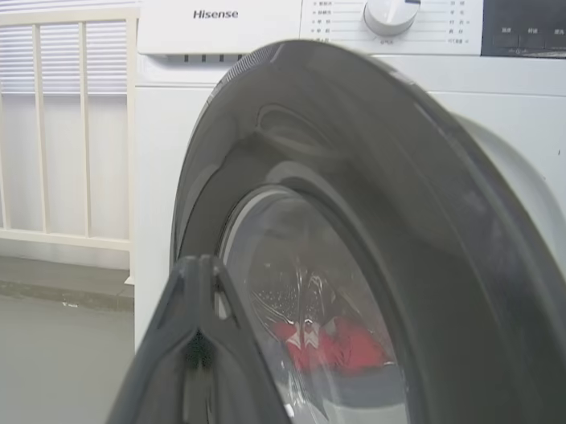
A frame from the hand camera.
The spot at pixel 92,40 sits 0.935 m from the camera.
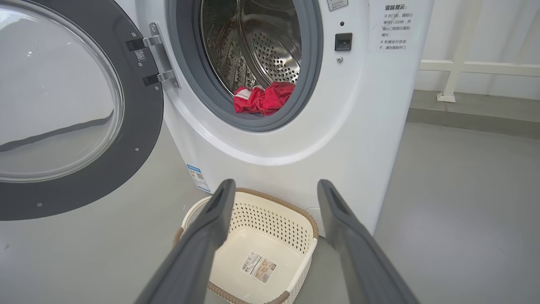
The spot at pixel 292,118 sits 0.401 m from the camera.
